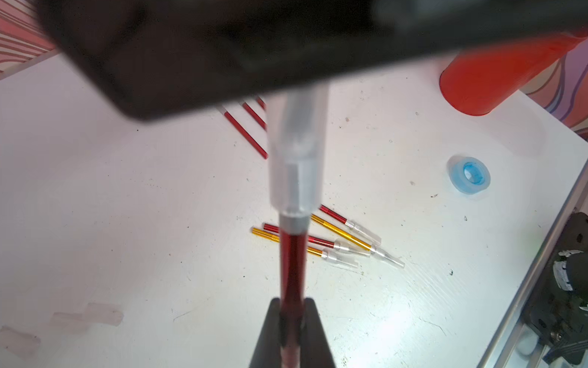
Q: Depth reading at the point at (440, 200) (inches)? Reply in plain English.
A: The point at (440, 200) sits 14.8 inches from the camera.
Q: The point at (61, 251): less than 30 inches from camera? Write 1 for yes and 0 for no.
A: 1
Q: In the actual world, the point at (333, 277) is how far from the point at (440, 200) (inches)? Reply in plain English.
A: The point at (440, 200) lies at a distance from the point at (333, 277) of about 7.7 inches.
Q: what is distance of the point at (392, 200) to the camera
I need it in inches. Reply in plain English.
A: The point at (392, 200) lies at roughly 14.4 inches from the camera.
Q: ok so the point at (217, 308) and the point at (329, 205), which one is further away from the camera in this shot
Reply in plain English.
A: Of the point at (217, 308) and the point at (329, 205), the camera is farther from the point at (329, 205).
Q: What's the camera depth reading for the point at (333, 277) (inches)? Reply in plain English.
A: The distance from the camera to the point at (333, 277) is 12.6 inches.
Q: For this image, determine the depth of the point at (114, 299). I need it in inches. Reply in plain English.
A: The point at (114, 299) sits 11.1 inches from the camera.
